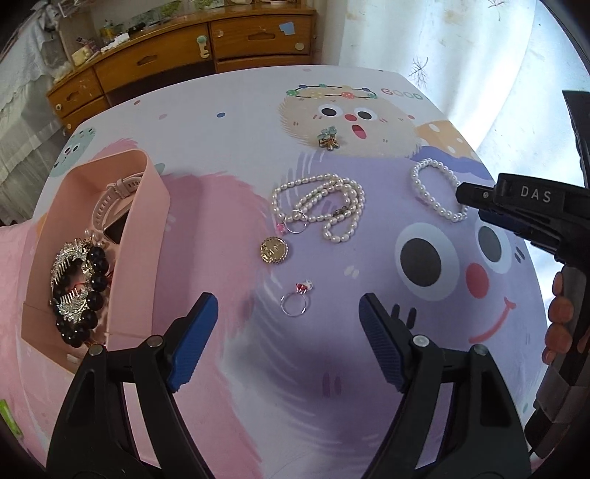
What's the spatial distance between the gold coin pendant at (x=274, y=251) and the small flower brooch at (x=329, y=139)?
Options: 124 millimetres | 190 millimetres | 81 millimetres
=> 124 millimetres
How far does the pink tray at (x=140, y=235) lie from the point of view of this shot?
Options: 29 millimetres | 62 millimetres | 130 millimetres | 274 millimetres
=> 130 millimetres
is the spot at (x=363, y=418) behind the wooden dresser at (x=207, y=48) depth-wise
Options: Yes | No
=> No
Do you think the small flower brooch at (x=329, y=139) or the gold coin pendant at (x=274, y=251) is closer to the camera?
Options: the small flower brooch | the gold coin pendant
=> the gold coin pendant
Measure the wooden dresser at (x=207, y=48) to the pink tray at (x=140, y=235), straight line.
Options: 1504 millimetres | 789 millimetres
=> 789 millimetres
